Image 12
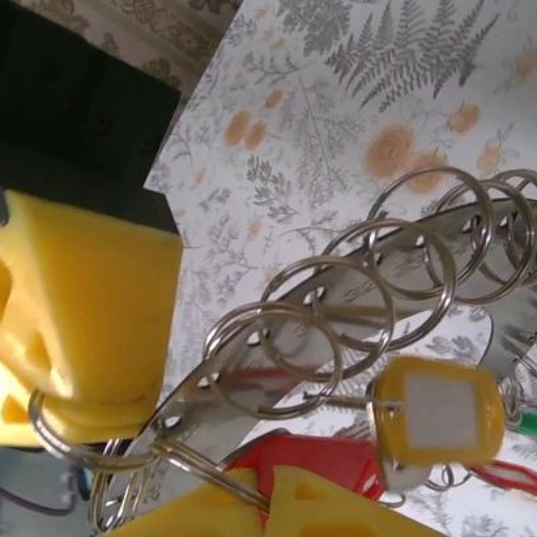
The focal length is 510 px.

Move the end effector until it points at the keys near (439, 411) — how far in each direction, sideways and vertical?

Right by 3 cm and up by 1 cm

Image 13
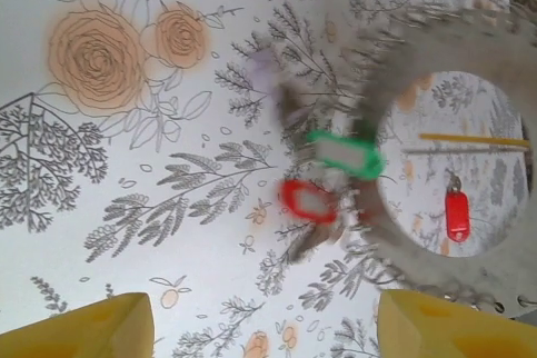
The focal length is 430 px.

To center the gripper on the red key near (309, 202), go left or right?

Right

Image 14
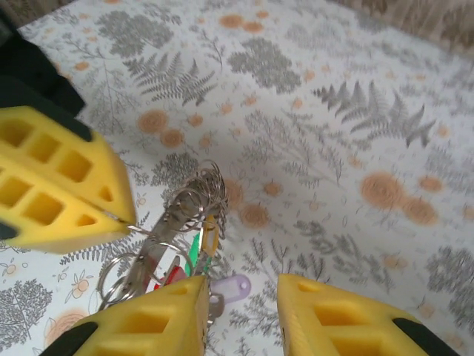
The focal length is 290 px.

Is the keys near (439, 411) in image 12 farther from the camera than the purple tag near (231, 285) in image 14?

Nope

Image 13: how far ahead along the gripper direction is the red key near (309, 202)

14 cm

